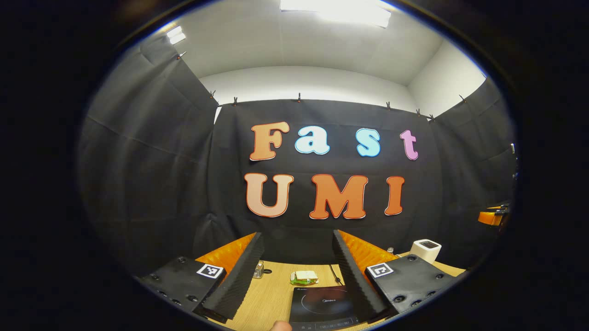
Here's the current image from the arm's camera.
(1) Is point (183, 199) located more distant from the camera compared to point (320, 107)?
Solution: no
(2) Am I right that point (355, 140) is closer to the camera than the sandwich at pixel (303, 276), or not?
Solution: no
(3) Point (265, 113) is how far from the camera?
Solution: 97.9cm
